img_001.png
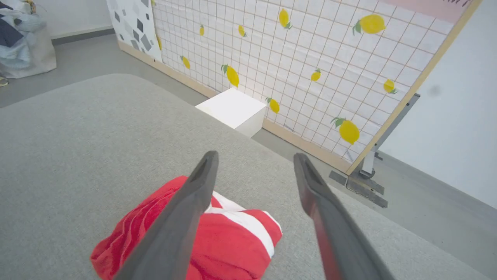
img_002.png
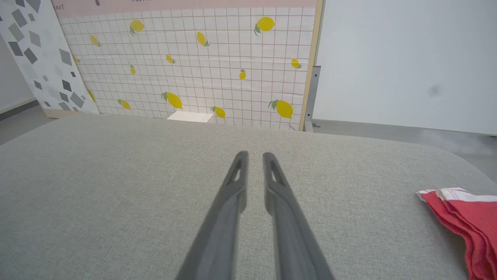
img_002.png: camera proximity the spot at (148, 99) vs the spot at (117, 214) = the spot at (117, 214)
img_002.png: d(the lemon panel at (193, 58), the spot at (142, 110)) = 48.9 centimeters
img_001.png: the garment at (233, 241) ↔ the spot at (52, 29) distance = 211.2 centimeters
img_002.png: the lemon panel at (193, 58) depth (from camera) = 89.6 centimeters
